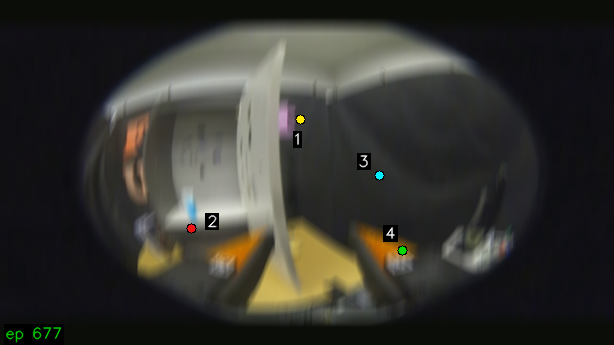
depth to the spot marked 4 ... 88 millimeters
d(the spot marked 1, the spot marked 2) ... 1225 millimeters
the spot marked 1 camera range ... 1140 millimeters
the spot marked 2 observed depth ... 787 millimeters
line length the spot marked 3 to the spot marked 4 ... 1008 millimeters
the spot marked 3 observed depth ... 1005 millimeters
